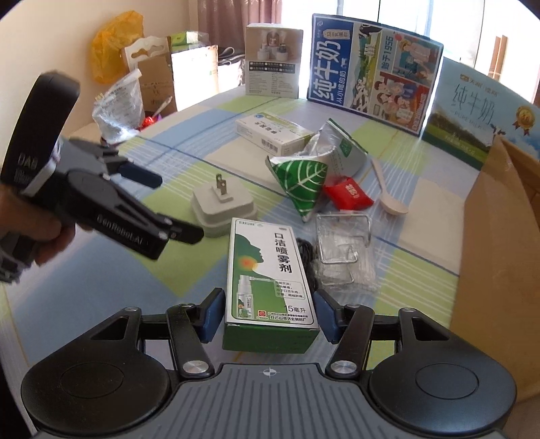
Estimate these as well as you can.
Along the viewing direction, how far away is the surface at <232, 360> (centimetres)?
17.1 cm
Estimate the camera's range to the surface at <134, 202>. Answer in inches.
6.4 in
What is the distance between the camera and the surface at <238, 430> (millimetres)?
38 mm
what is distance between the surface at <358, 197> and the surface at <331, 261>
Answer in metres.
0.102 m
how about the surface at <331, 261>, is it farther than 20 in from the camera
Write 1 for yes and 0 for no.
0
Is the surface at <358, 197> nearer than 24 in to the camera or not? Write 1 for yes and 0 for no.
1
